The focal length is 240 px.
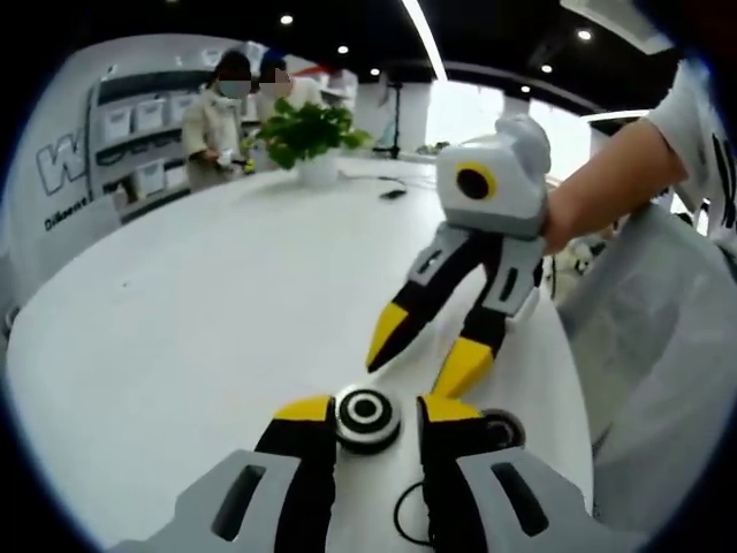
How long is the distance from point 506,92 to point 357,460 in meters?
5.665

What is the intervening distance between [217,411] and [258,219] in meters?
0.416

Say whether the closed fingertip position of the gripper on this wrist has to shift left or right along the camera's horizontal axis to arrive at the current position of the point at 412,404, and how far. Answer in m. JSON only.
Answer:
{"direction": "right", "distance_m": 0.022}

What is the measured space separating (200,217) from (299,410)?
2.029 ft

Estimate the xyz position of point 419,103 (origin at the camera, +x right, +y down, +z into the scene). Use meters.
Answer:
(0.905, -3.605, 3.887)

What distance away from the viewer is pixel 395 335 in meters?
0.158

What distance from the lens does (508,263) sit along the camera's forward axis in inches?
5.60

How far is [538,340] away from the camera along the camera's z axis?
7.91 inches

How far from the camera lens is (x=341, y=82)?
10.481ft

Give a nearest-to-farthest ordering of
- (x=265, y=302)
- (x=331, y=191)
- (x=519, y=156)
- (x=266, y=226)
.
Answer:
1. (x=519, y=156)
2. (x=265, y=302)
3. (x=266, y=226)
4. (x=331, y=191)

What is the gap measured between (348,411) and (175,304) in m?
0.240

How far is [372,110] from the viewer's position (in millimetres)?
3791

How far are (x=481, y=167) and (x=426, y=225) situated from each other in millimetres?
331

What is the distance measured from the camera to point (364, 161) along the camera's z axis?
1.443 m

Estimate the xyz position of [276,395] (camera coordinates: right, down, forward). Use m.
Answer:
(-0.068, 0.078, 0.148)

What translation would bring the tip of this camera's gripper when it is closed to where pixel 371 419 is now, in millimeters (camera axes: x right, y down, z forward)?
(-5, 17, 5)

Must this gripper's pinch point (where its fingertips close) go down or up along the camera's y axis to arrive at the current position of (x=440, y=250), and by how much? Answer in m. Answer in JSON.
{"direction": "up", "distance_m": 0.083}

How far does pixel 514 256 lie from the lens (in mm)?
142

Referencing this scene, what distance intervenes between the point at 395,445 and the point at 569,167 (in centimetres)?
560.7

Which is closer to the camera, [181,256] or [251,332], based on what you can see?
[251,332]

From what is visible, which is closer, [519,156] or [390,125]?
[519,156]

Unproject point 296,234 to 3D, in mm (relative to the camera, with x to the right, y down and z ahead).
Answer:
(-129, -80, 385)

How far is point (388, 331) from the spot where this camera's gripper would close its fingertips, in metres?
0.052

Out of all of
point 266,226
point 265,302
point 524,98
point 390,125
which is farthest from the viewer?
point 524,98

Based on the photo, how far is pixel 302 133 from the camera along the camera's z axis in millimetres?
601

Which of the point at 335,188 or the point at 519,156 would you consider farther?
the point at 335,188

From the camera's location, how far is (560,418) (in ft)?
0.415
